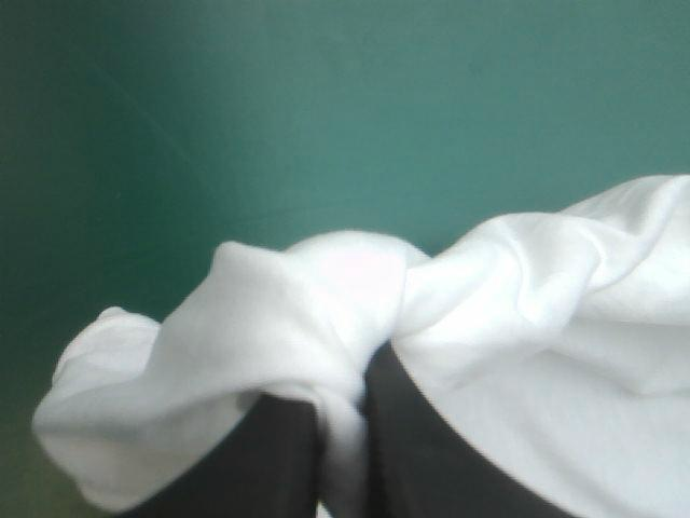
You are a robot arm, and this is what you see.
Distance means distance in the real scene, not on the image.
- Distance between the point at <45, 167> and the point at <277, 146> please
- Somewhere around 10.5 cm.
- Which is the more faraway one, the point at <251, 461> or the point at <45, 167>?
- I'd go with the point at <45, 167>.
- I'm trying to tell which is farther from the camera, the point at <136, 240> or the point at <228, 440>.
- The point at <136, 240> is the farther one.
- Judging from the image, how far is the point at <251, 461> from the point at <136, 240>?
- Around 19.1 cm.
